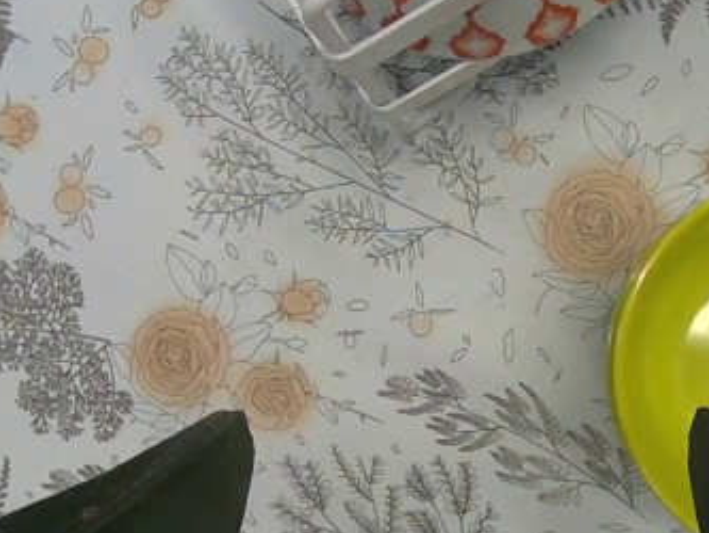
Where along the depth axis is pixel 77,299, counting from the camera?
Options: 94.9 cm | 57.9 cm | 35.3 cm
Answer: 35.3 cm
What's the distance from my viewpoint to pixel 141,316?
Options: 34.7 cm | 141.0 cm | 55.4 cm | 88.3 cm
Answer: 34.7 cm
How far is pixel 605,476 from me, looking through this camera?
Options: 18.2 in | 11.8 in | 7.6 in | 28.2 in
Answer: 11.8 in
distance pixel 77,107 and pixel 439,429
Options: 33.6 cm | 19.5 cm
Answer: 19.5 cm
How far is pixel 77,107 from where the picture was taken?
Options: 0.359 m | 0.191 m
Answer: 0.359 m
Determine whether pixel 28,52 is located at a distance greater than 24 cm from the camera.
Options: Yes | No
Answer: Yes
